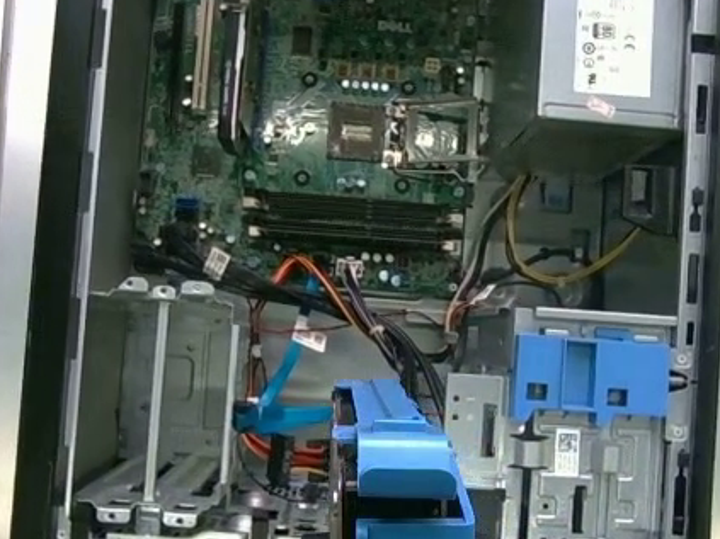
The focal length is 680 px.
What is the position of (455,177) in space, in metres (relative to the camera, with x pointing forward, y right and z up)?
(0.512, 0.071, 0.068)

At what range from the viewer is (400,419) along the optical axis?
136mm

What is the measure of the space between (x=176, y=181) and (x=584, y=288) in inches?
12.47

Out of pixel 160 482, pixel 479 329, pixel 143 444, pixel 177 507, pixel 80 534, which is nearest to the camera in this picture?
pixel 80 534

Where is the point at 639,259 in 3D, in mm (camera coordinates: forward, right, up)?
(433, 178, 6)

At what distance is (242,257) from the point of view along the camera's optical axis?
0.498 m

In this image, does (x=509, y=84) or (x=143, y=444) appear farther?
(x=143, y=444)

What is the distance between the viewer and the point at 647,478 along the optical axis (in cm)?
35.7

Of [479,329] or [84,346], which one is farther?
[479,329]

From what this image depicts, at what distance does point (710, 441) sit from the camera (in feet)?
1.151

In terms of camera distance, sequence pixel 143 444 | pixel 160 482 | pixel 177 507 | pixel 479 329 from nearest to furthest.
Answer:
1. pixel 177 507
2. pixel 160 482
3. pixel 479 329
4. pixel 143 444

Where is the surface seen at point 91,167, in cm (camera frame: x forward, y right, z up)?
(34.8, -13.9, 5.3)

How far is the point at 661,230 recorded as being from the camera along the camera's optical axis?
1.223 feet

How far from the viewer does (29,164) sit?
1.697 feet

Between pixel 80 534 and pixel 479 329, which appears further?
pixel 479 329

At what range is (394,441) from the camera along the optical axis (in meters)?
0.120

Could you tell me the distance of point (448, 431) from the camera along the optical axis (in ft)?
1.156

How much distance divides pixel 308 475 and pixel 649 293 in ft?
0.754

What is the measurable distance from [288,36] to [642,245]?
11.64 inches

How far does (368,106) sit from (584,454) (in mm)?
294

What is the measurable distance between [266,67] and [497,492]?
0.344m

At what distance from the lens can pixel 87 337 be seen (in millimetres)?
348

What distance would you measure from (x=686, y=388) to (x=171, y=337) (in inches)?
13.79
